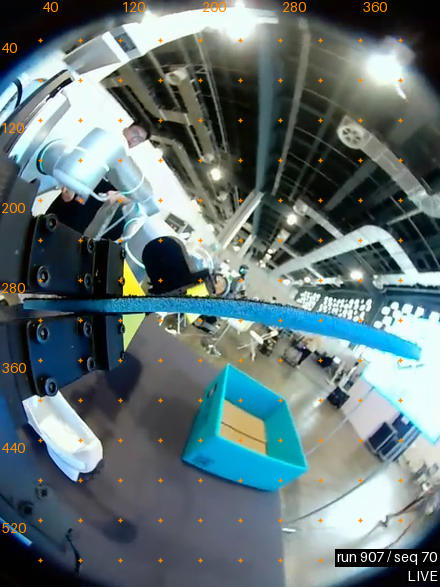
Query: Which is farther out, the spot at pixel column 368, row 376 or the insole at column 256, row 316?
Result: the spot at pixel column 368, row 376
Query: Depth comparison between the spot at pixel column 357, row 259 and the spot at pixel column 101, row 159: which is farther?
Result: the spot at pixel column 357, row 259
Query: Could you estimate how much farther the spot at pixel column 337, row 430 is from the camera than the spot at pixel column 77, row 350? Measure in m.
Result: 2.840 m
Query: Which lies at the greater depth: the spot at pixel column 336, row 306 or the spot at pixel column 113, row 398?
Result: the spot at pixel column 336, row 306
